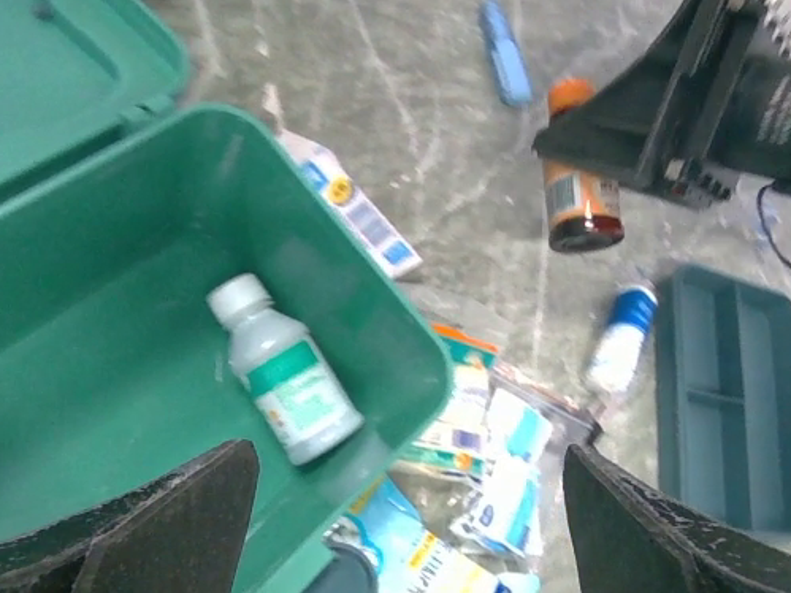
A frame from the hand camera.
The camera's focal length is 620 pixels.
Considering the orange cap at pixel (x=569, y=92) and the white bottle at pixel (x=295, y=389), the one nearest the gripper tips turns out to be the white bottle.
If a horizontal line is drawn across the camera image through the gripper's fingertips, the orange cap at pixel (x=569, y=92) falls above it.
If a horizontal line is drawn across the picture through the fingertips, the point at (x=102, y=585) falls below it.
